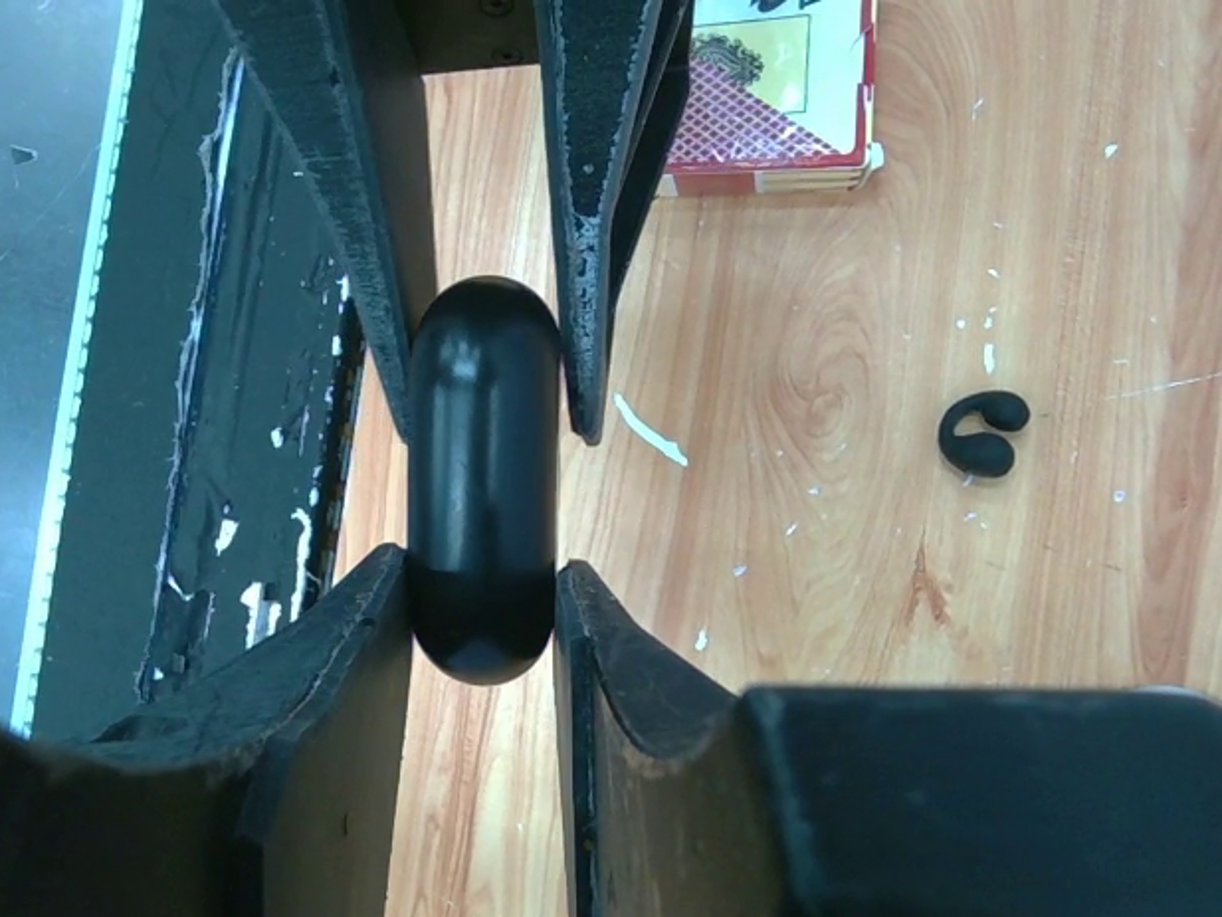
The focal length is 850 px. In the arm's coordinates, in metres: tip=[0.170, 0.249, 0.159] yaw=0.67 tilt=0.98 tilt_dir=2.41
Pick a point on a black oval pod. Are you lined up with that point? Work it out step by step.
Black oval pod: at (486, 337)
Going straight down, the gripper lands at: (482, 573)
Error right in the image ≈ 0.008 m
Error up in the image ≈ 0.036 m
Image right, in the arm's axes = (cos(yaw), sin(yaw)) = (cos(0.67), sin(0.67)) = (0.784, 0.621)
Image up, in the arm's axes = (-sin(yaw), cos(yaw)) = (-0.621, 0.784)
Move = error right × image right + error up × image up = 0.008 × (0.784, 0.621) + 0.036 × (-0.621, 0.784) = (-0.016, 0.033) m
New position = tip + move = (0.170, 0.249) + (-0.016, 0.033) = (0.154, 0.282) m
Length of the move = √((-0.016)² + 0.033²) = 0.037 m
Lined up (within 0.02 m)? 0.037 ≥ 0.02, so no
